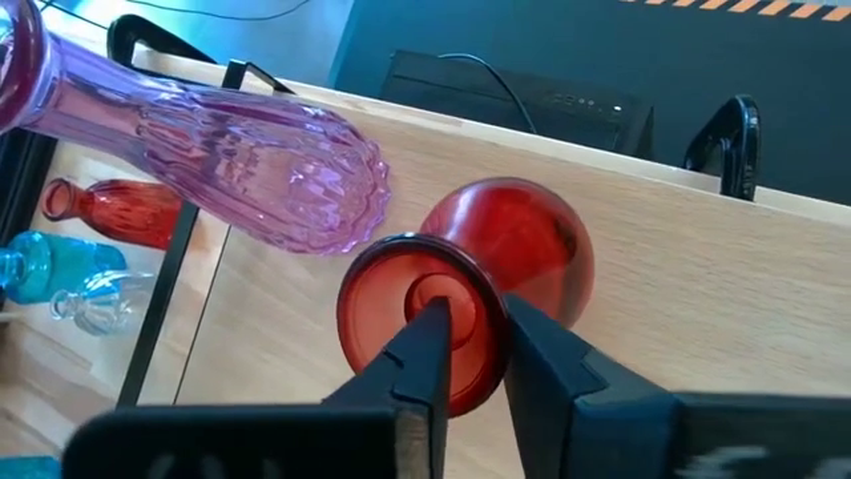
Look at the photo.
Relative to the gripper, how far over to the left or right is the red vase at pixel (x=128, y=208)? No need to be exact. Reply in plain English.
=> To be in line with the red vase at pixel (x=128, y=208), the fingertips should slide 12in left.
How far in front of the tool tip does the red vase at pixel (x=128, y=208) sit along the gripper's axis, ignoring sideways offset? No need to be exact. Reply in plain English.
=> Projected onto the approach axis, the distance from the fingertips to the red vase at pixel (x=128, y=208) comes to 11in.
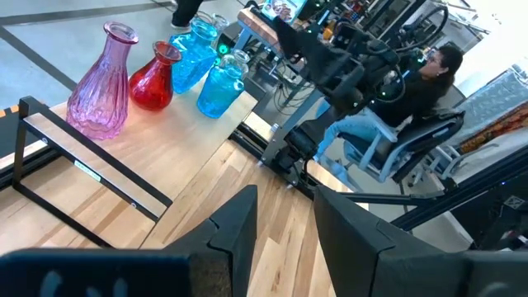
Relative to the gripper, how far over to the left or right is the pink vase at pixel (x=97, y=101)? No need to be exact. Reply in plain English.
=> To be in line with the pink vase at pixel (x=97, y=101), the fingertips should slide 8in left.
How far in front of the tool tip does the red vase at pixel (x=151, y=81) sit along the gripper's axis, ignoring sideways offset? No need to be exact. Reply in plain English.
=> Projected onto the approach axis, the distance from the fingertips to the red vase at pixel (x=151, y=81) comes to 13in.
